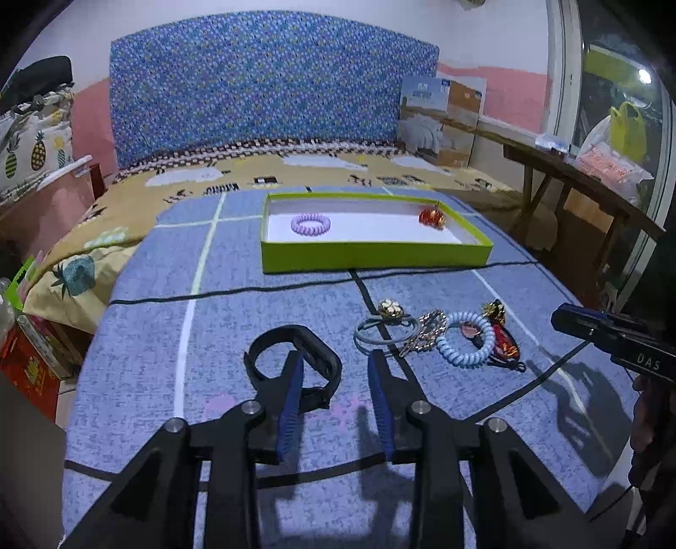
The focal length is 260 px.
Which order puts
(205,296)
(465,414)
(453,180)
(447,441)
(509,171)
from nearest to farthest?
(447,441)
(465,414)
(205,296)
(453,180)
(509,171)

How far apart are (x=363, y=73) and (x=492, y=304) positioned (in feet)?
5.091

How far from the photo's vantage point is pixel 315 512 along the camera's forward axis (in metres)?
0.097

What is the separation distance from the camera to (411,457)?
6.4 cm

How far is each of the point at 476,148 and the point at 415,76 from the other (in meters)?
0.566

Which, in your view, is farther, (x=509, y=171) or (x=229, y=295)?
(x=509, y=171)

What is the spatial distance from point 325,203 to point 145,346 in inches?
11.83

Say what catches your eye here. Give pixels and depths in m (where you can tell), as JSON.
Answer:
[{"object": "bed", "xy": [127, 203], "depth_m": 0.560}, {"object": "light blue coil tie", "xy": [467, 344]}, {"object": "black band", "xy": [323, 353]}, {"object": "green tray", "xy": [376, 256], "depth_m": 0.259}, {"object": "cardboard box", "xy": [440, 123]}, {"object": "gold clip", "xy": [425, 334], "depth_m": 0.199}]

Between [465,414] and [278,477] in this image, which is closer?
[278,477]

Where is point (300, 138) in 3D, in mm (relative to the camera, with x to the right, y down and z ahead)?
(-190, -859, 1281)

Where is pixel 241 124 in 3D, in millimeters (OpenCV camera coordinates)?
(-489, -878, 1112)

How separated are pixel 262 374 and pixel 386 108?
1.679 metres

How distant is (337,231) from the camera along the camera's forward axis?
32.8 cm

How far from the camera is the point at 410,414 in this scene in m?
0.074

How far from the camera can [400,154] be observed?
1.294 m

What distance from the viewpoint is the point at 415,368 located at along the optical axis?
6.91 inches

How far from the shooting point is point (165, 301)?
203 millimetres

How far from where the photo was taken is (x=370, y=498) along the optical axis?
0.104 m
